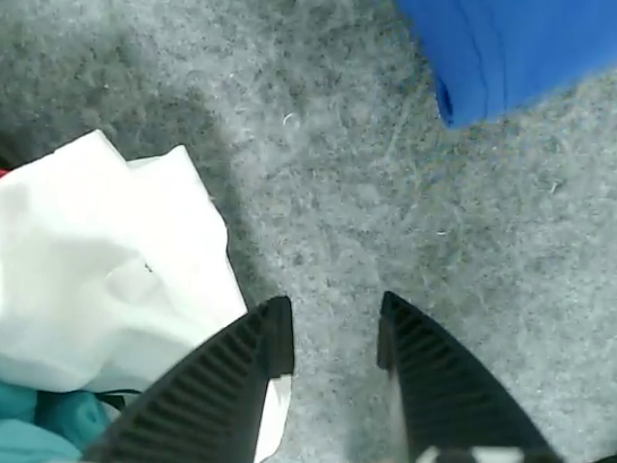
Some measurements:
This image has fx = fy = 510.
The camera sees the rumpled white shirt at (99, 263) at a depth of 0.167 m.
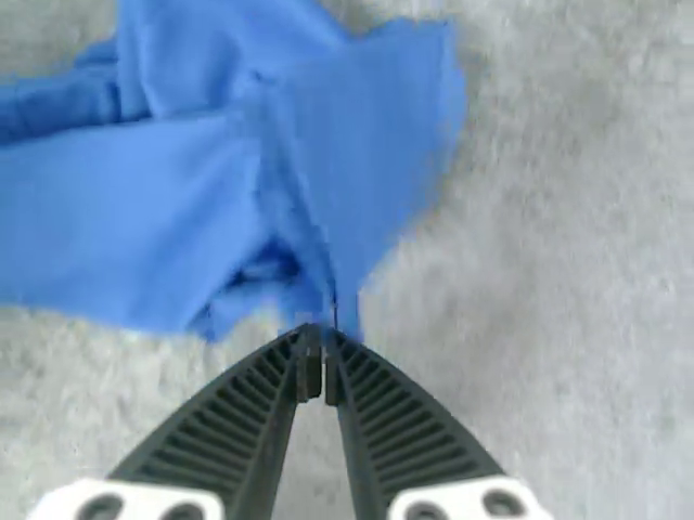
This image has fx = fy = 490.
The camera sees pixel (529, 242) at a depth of 0.260 m.
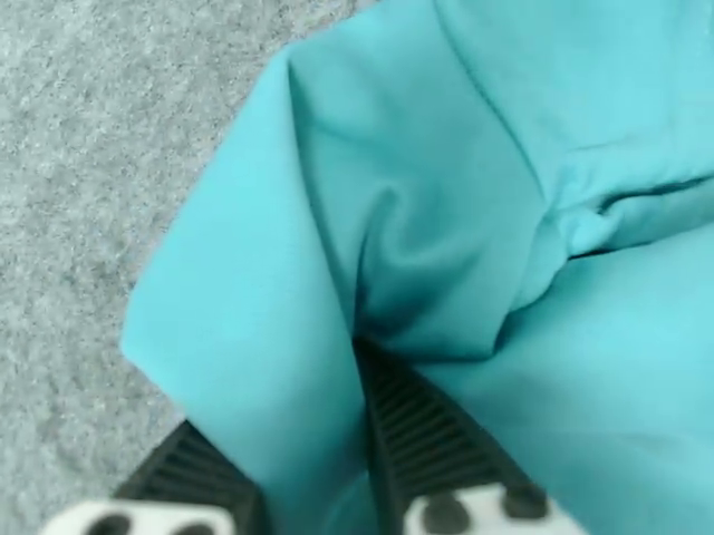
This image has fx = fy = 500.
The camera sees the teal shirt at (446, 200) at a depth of 0.130 m.
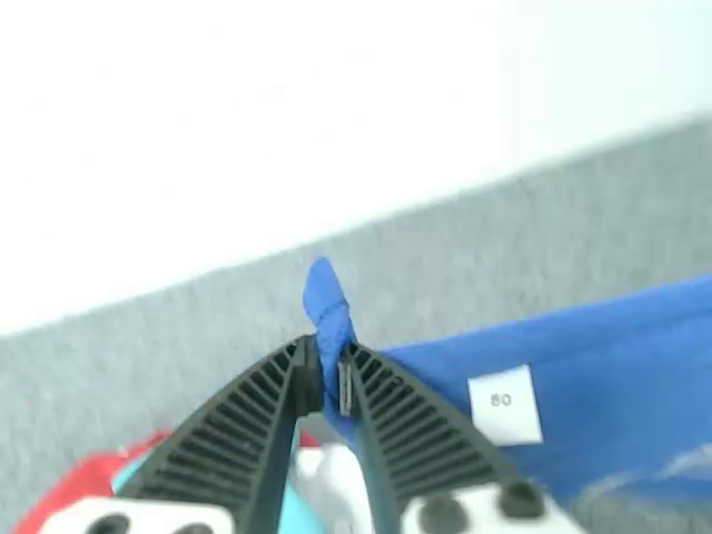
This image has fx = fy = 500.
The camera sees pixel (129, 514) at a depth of 0.071 m.
